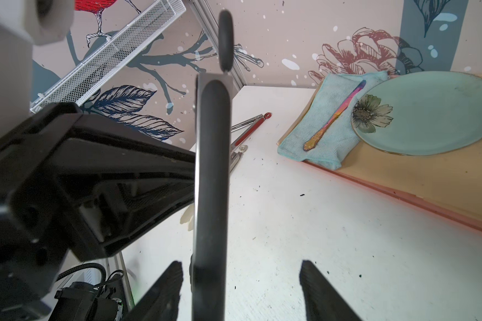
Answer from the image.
- How far away along the pointing direction is the blue cloth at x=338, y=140 from the gripper fingertips (m)? Just the number.
= 0.310
- How far does the teal plate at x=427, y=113 sit from the gripper fingertips (m)? Just the number.
= 0.437
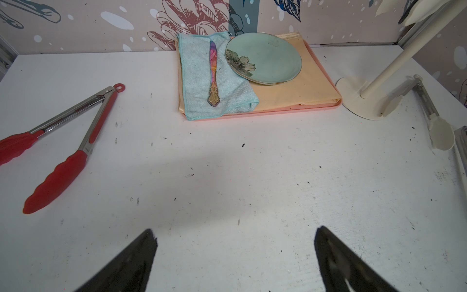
- How far away along the pointing direction is the blue cloth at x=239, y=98 from the gripper fingertips (m)? Just the number.
= 0.263
- How far does the teal plate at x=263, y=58 sit from the gripper fingertips (m)? Just the number.
= 0.442
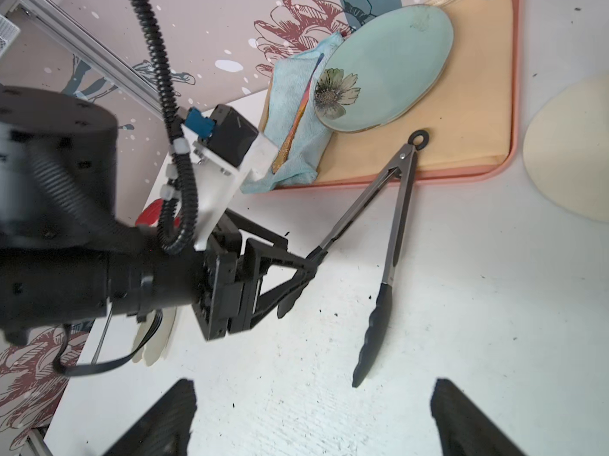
- How far away along the pointing direction is the teal plate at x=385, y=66 from the gripper fingertips (m)? Just the number.
= 0.396
